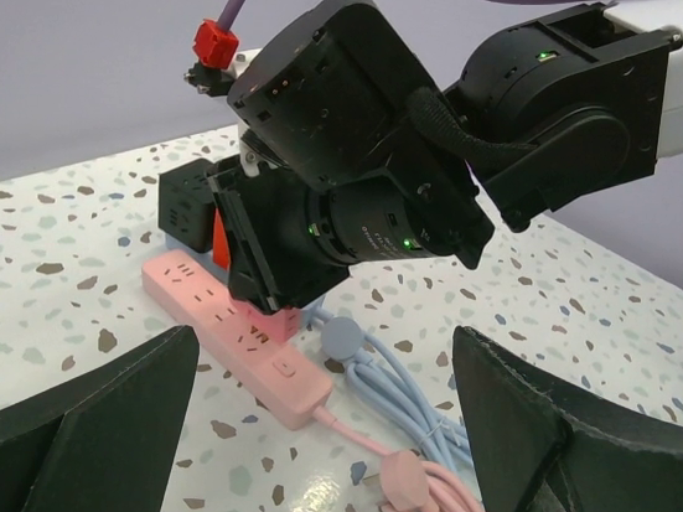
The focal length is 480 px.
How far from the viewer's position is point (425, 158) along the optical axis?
0.200m

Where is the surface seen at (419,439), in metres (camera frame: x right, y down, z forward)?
(0.060, 0.141, 0.369)

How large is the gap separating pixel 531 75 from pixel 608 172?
1.93 inches

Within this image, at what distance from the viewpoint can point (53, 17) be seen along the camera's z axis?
1.634 ft

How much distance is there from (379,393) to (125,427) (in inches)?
12.51

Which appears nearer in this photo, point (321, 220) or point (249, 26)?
point (321, 220)

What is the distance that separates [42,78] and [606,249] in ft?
2.527

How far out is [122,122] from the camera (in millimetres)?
631

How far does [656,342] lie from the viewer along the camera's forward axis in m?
0.563

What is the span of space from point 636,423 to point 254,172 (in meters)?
0.236

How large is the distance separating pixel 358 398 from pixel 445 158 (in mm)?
258

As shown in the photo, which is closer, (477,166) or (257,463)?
(477,166)

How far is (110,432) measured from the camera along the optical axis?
0.308 ft

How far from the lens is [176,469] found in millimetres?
326

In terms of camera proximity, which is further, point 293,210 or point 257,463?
point 257,463

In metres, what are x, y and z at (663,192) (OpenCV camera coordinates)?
(0.463, -0.091, 0.679)

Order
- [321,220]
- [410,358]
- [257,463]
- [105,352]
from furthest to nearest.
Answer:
[410,358], [105,352], [257,463], [321,220]

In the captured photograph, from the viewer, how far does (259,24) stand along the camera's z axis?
0.720m

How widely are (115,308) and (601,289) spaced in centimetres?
57.7

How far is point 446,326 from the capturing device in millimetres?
502

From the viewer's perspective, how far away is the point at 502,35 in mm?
221

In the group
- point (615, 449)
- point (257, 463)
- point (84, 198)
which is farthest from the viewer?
point (84, 198)

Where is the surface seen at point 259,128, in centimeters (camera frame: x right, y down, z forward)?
(-3.2, -5.1, 19.3)
